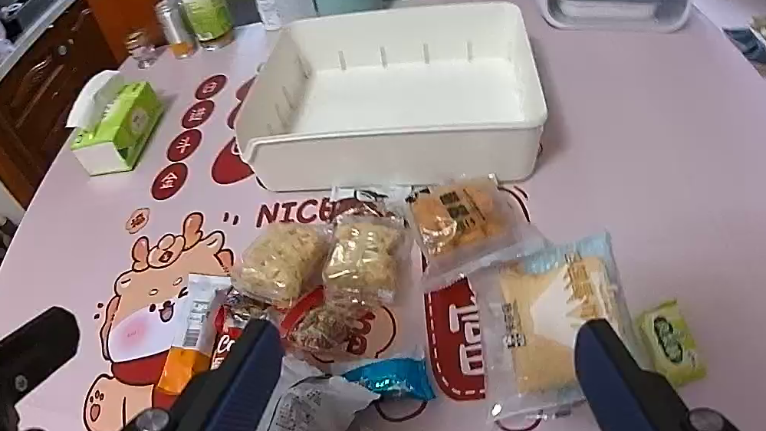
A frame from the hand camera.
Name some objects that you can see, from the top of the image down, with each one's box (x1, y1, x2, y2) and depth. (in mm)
- white storage box: [236, 2, 547, 191]; 584 mm
- green tissue pack: [70, 81, 163, 175]; 528 mm
- orange and white packet: [157, 274, 231, 395]; 364 mm
- green snack packet: [636, 301, 706, 388]; 328 mm
- blue snack packet: [343, 357, 436, 401]; 336 mm

